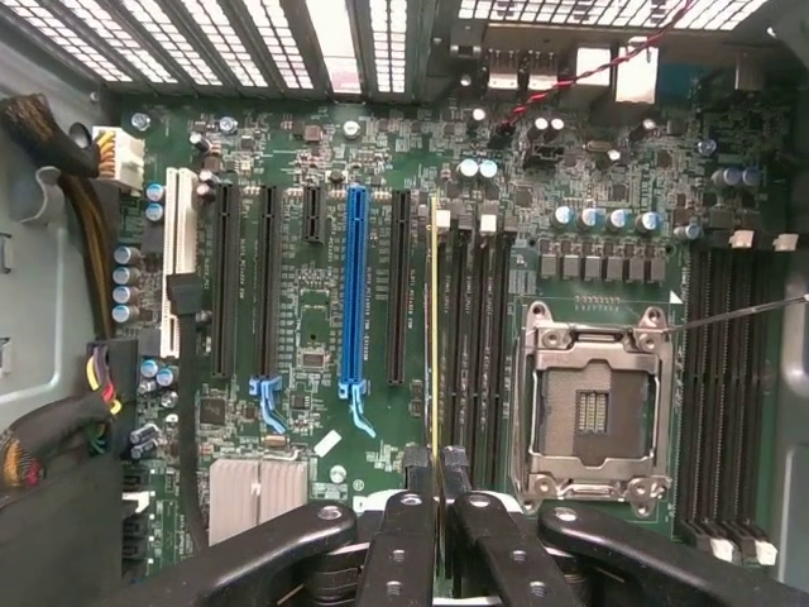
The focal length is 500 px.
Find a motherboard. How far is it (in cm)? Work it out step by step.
Pixel: (335, 226)
Endpoints: (124, 336), (775, 332)
Apparent span = √((775 − 124)² + (336 − 332)²) = 651 px
Actual span ≈ 31.6 cm
Distance = focal length × actual span / apparent span = 500 × 31.6 / 651 = 24.3 cm
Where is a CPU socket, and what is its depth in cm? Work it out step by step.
Pixel: (590, 426)
Endpoints: (588, 498), (598, 325)
Apparent span = √((598 − 588)² + (498 − 325)²) = 173 px
Actual span ≈ 8.3 cm
Distance = focal length × actual span / apparent span = 500 × 8.3 / 173 = 24.0 cm
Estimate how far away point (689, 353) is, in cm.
23.7
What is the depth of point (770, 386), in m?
0.240
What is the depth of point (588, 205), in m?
0.238
